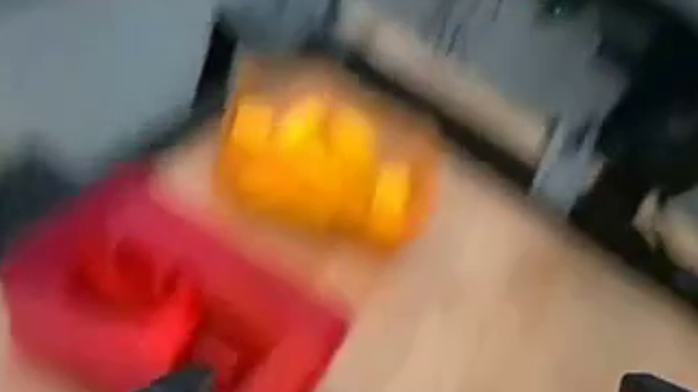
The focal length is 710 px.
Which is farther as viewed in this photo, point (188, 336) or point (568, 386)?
point (568, 386)

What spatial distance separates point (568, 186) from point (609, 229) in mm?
67

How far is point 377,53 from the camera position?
85.7cm

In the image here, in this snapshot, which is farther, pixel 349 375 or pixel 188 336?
pixel 349 375

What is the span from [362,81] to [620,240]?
33.4 cm

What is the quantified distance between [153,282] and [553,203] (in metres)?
0.47

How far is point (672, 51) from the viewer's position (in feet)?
3.85

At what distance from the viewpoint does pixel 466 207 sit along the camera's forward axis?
0.73 m

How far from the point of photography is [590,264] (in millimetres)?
744

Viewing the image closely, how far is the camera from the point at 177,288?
0.46 meters

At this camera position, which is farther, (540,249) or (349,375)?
(540,249)

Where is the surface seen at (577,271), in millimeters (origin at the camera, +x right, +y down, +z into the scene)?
(238, 78, 725)

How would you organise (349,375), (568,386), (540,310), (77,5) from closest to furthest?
(349,375) < (568,386) < (540,310) < (77,5)

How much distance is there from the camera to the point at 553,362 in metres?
0.61

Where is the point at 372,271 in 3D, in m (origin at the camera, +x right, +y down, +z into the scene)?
(0.021, 0.065, 0.599)

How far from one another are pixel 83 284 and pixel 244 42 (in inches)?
13.89

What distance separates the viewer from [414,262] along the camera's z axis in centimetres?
63.0

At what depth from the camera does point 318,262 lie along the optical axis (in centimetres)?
58.1

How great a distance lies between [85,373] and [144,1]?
211.3cm

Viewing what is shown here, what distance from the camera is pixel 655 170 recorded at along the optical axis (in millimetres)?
696

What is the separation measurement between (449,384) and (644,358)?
245 mm

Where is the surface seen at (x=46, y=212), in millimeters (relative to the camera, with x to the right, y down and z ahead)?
(-202, 12, 478)

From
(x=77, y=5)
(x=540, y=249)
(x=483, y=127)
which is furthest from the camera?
(x=77, y=5)
